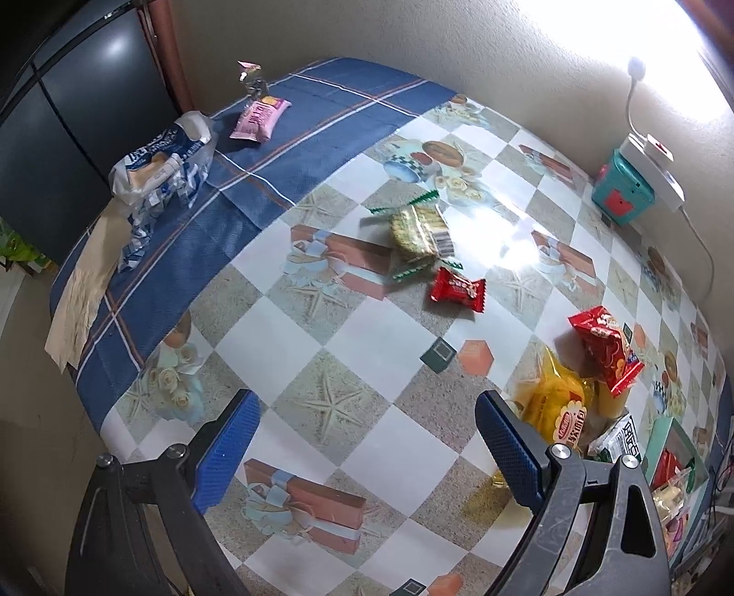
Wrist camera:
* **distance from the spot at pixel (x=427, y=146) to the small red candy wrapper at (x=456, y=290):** 198 mm
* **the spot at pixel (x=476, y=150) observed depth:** 295 mm
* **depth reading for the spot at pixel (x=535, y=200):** 273 mm
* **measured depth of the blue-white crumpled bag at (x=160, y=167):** 235 mm
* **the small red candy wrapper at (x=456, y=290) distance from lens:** 214 mm
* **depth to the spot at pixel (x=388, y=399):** 198 mm
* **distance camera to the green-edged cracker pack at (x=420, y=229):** 223 mm
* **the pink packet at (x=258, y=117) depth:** 262 mm
